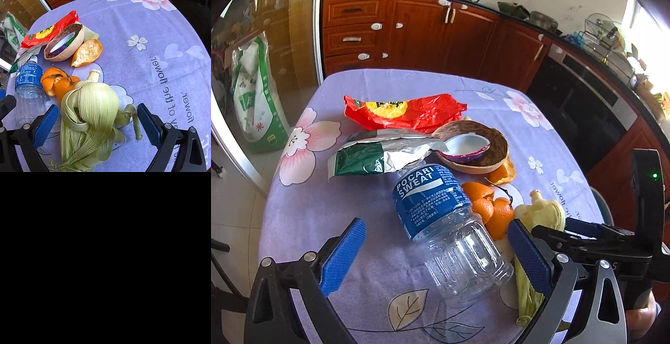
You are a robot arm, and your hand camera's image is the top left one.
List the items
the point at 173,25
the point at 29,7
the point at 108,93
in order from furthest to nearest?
the point at 29,7
the point at 173,25
the point at 108,93

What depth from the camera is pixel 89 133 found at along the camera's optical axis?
0.12 m

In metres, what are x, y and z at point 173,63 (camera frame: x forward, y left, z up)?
(0.145, -0.119, 0.036)

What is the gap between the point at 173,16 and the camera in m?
0.17

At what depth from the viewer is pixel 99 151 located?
0.11m

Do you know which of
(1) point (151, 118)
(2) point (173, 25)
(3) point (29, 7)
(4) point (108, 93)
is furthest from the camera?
(3) point (29, 7)

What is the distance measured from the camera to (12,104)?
0.09m

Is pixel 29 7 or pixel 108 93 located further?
pixel 29 7

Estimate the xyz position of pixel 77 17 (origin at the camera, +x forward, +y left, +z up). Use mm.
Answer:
(211, 70, 176)

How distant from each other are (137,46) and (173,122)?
0.14 m

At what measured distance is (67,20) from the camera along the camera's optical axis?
223mm

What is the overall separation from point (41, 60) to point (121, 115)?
0.22 m

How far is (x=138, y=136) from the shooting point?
0.12m

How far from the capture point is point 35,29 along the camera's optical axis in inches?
11.68

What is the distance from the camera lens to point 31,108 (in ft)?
0.43

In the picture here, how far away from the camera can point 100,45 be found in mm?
177

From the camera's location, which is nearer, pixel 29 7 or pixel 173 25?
pixel 173 25

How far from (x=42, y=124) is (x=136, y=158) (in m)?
0.13

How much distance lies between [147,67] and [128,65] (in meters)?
0.03

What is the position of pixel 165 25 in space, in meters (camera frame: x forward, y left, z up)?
(0.171, -0.143, 0.134)

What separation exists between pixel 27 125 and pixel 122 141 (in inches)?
4.71

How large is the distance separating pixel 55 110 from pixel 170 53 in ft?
0.66

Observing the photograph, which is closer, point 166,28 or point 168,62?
point 168,62
